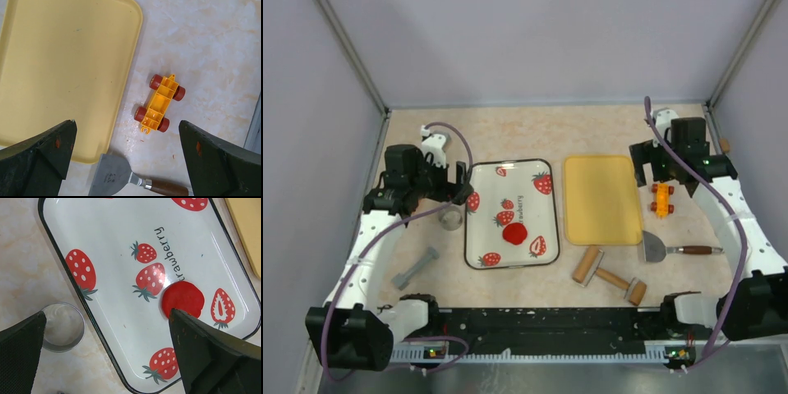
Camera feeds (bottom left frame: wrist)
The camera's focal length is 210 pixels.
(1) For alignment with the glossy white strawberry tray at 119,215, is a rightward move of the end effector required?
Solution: yes
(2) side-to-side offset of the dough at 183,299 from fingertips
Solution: To line the gripper up with the dough at 183,299, it needs to move 11.6 cm right.
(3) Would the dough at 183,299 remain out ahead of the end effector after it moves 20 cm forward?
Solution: no
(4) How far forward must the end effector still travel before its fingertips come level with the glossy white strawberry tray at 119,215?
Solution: The approach depth from the fingertips to the glossy white strawberry tray at 119,215 is about 22.3 cm.
